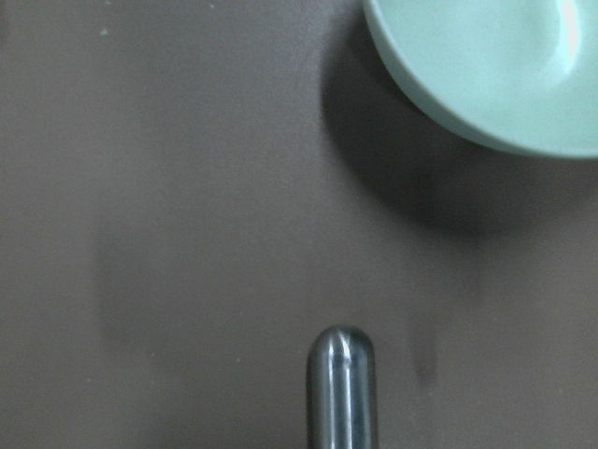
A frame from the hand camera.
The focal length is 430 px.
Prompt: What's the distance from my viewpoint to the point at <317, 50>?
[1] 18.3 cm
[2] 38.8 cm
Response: 1

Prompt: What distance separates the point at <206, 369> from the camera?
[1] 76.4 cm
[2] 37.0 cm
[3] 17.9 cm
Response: 3

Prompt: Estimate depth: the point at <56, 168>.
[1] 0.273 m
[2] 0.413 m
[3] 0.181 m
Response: 3

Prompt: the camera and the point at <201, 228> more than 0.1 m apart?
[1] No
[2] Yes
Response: 2

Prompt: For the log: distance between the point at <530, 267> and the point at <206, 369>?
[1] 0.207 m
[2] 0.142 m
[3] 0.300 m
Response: 2

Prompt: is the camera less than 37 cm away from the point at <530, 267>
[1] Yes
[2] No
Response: 1

